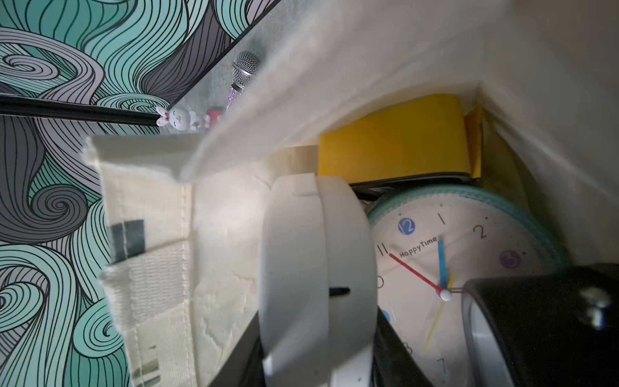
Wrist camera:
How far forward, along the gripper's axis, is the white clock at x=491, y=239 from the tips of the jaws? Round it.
approx. 3 centimetres

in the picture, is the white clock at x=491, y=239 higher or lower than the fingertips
higher

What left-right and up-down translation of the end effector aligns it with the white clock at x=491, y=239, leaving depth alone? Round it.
9 centimetres to the right / 2 centimetres up

